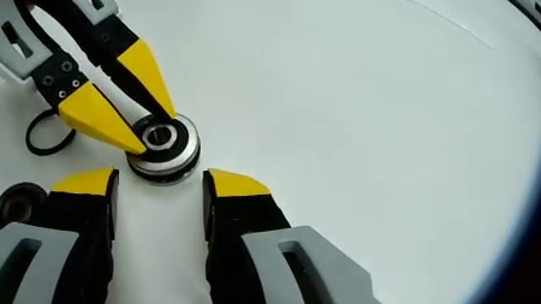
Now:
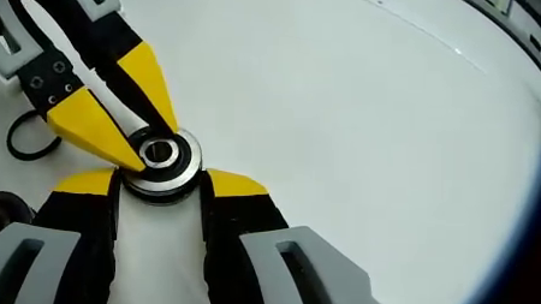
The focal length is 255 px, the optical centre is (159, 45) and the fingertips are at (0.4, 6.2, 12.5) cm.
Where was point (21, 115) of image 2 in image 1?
[38, 114]
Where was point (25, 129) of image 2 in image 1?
[43, 126]
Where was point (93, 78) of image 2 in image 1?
[98, 74]
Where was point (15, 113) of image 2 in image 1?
[32, 112]
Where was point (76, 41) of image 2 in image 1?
[81, 43]
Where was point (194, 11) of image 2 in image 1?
[193, 5]
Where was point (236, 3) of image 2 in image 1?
out of view
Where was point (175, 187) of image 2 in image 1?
[175, 165]
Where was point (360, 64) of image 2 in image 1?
[356, 44]
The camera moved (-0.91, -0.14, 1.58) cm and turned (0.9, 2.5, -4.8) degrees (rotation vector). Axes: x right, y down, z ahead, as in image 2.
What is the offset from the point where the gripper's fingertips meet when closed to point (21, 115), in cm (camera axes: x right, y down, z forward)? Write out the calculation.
In image 1: (38, 114)
Lens distortion: too large to triangulate
Estimated depth ≈ 16.3 cm
Right of the camera ≈ -10.2 cm
Down from the camera ≈ 5.2 cm
Offset = (right, down, depth) − fingertips = (-10.2, 5.2, 16.3) − (0.4, 6.2, 12.5) = (-10.6, -1.0, 3.8) cm
Between the fingers? no
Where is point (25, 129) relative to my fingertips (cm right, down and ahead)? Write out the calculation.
In image 1: (43, 126)
Lens distortion: too large to triangulate
Estimated depth ≈ 15.6 cm
Right of the camera ≈ -9.5 cm
Down from the camera ≈ 5.9 cm
Offset = (right, down, depth) − fingertips = (-9.5, 5.9, 15.6) − (0.4, 6.2, 12.5) = (-9.9, -0.3, 3.1) cm
Between the fingers? no
